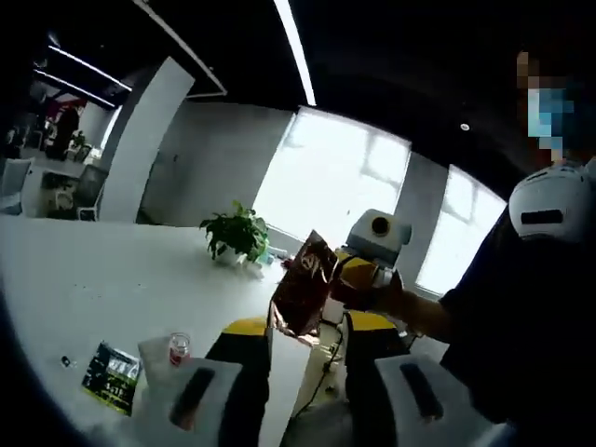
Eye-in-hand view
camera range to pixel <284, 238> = 2.53 metres
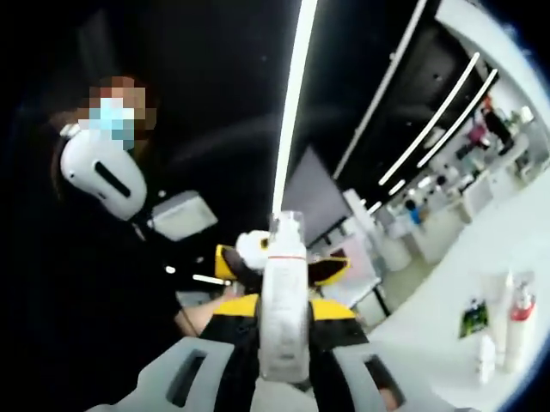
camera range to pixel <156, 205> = 2.20 metres
